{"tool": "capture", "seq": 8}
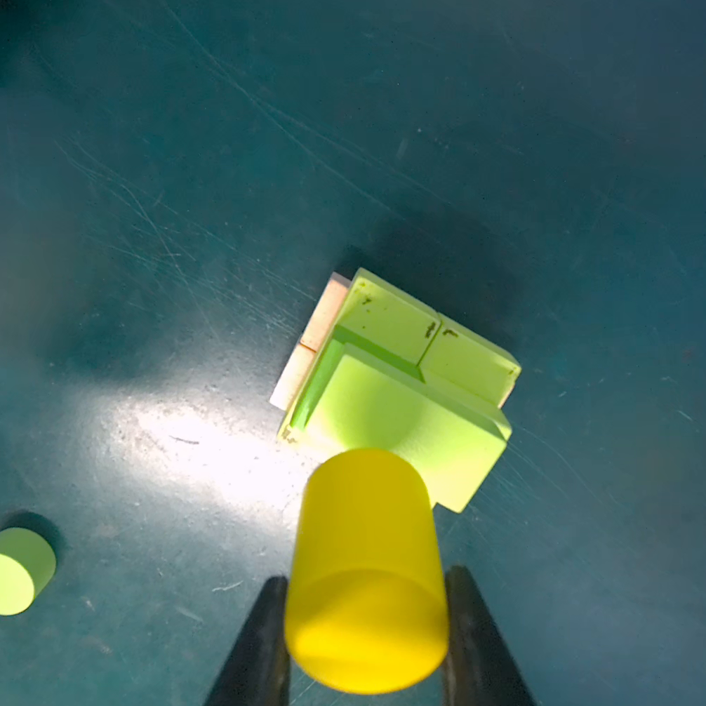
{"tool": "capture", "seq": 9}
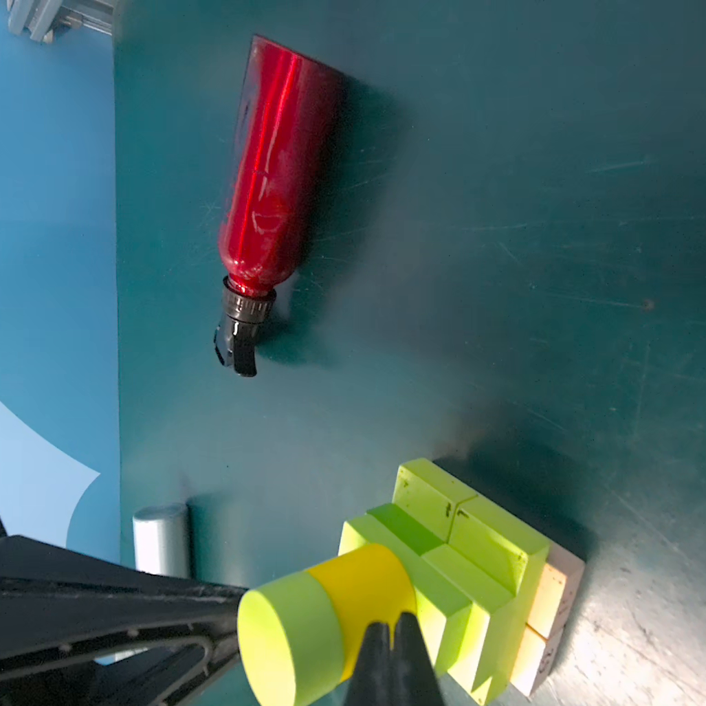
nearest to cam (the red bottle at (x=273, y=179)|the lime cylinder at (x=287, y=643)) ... the lime cylinder
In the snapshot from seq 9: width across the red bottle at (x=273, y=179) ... 4.1 cm
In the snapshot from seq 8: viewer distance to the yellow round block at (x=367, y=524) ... 8.6 cm
